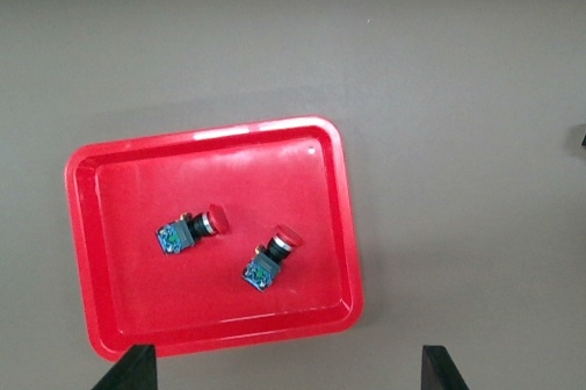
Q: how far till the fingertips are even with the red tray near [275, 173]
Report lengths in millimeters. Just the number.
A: 408
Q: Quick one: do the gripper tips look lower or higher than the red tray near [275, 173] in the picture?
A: lower
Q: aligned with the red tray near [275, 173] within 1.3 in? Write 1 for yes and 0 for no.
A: 0
